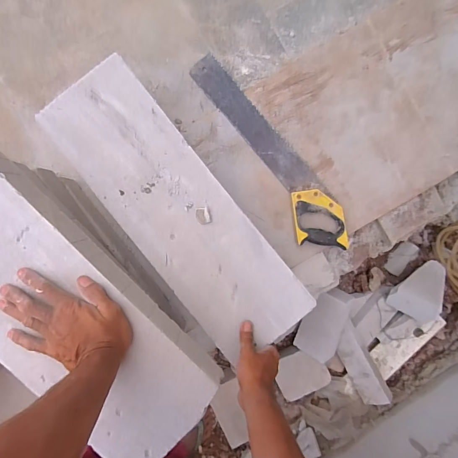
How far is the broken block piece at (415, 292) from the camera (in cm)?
95.3
